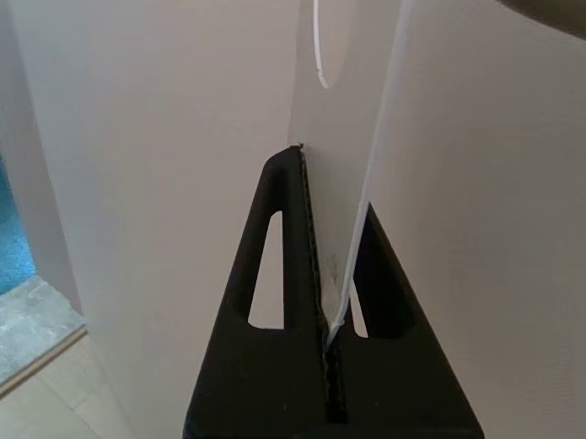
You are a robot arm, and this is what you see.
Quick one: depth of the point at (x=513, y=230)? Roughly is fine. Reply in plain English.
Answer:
From the lens, the point at (x=513, y=230) is about 21 cm away.
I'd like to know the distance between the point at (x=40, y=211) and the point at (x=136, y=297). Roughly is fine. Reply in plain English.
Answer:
Measured in 3D, the distance from the point at (x=40, y=211) to the point at (x=136, y=297) is 47 cm.
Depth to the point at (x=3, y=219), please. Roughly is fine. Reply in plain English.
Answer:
The point at (x=3, y=219) appears at a camera distance of 149 cm.
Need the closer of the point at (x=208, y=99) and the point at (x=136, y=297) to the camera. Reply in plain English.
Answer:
Depth-wise, of the point at (x=208, y=99) and the point at (x=136, y=297), the nearer is the point at (x=208, y=99).
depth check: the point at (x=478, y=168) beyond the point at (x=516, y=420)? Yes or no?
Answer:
No
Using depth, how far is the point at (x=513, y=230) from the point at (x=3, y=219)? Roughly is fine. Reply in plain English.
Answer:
The 3D distance between the point at (x=513, y=230) and the point at (x=3, y=219) comes to 157 cm.
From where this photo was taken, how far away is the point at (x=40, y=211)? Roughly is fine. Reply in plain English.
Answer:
The distance between the lens and the point at (x=40, y=211) is 105 cm.
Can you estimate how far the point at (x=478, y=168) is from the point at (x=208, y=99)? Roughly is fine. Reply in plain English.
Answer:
Between the point at (x=208, y=99) and the point at (x=478, y=168), the distance is 20 cm.
